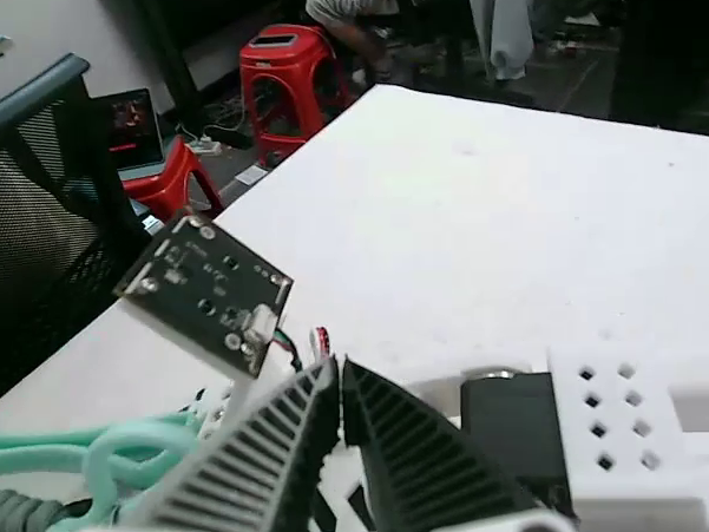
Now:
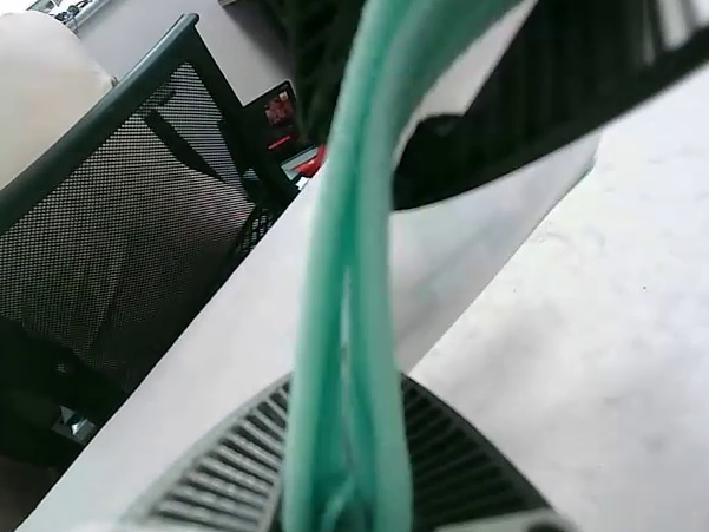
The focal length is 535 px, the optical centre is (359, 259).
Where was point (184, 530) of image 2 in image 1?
on the gripper
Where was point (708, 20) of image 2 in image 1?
out of view
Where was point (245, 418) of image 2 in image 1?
on the gripper
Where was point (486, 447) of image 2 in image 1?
on the gripper
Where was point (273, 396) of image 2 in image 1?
on the gripper
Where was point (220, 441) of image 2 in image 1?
on the gripper
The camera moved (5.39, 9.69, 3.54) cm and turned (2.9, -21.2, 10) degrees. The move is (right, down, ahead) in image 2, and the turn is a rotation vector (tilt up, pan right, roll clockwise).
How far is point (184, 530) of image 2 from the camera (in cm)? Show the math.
In image 1: it moves with the camera, so can't triangulate
Estimated depth ≈ 7.7 cm
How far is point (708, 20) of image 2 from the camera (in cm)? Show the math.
In image 1: out of view, so can't triangulate
Estimated depth ≈ 5.9 cm
